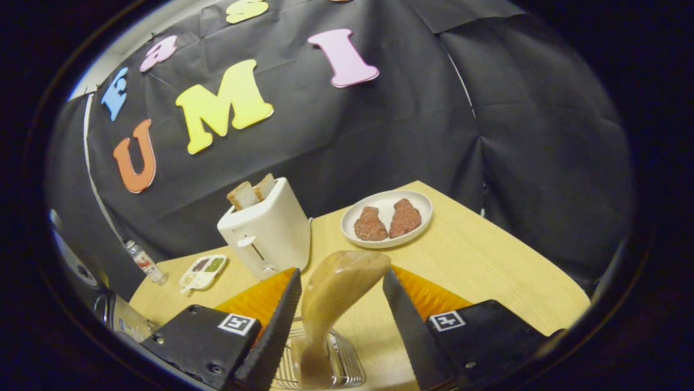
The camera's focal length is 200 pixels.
Input: What is the distance between the camera and pixel (204, 130)? Give it in mm.
Output: 543
Input: How far is pixel (405, 137) from me, looking through this camera? Give it in mm.
Output: 633
Input: Tell me how far into the scene pixel (293, 175) sits, measured from the camera. Give it in mm.
Output: 630
Input: For this image, determine the depth of pixel (178, 192). Give it in mm.
Output: 563
Input: In this photo, does pixel (358, 127) lie less than 400 millimeters from the point the shot was taken from?
Output: Nope
Input: I want to know how far pixel (409, 105) is from pixel (293, 175). Give it in mm.
Output: 485
Input: What depth does the camera see pixel (409, 105) at? Give it in mm.
Output: 599
Input: Estimate how far from the lens pixel (466, 115) is. Give it in mm.
Output: 621
